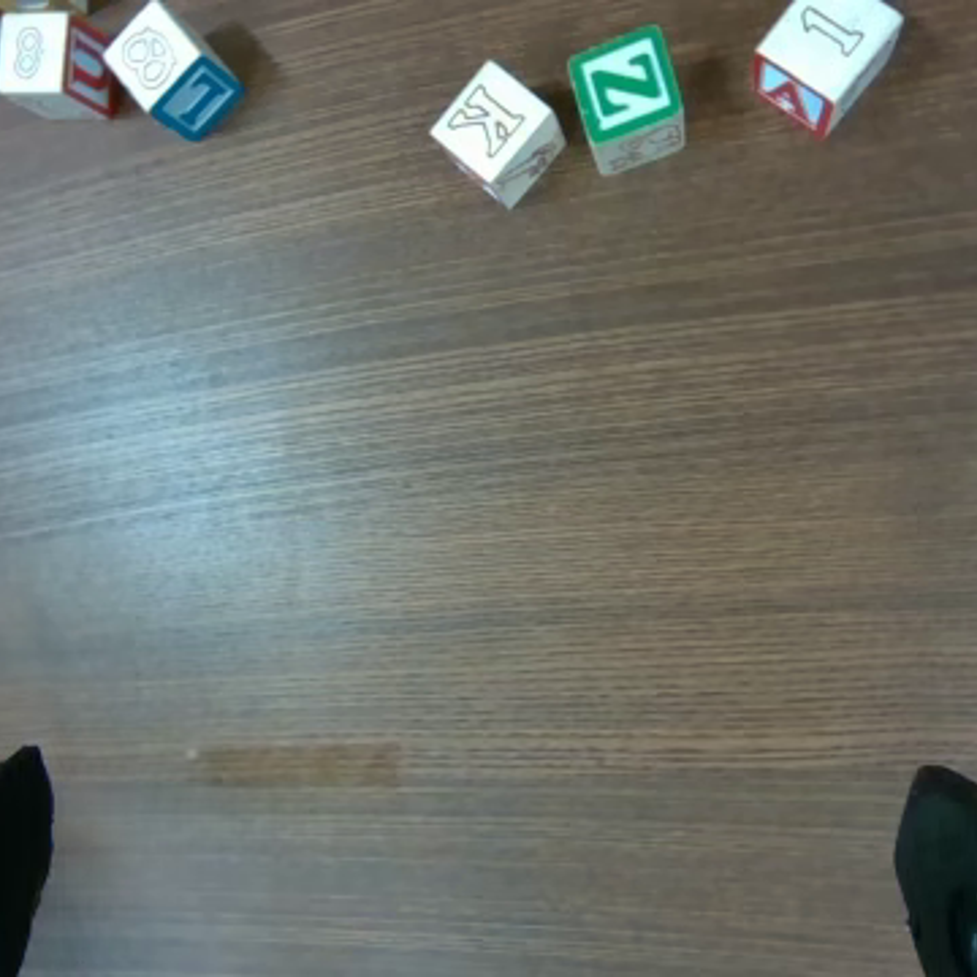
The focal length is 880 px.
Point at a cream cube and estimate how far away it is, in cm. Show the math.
Position in the image: (497, 126)
Edges: (458, 98), (545, 172)
Span in the image = √((545 − 458)² + (172 − 98)²) = 114 px
Real span ≈ 3.7 cm
Depth = focal length × real span ÷ span in the image = 880 × 3.7 ÷ 114 = 28.6 cm
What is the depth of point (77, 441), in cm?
35.6
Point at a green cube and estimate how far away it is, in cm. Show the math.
Position in the image: (625, 71)
Edges: (580, 115), (676, 86)
Span in the image = √((676 − 580)² + (115 − 86)²) = 100 px
Real span ≈ 3.0 cm
Depth = focal length × real span ÷ span in the image = 880 × 3.0 ÷ 100 = 26.4 cm
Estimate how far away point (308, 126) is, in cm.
32.9
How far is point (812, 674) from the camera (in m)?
0.286
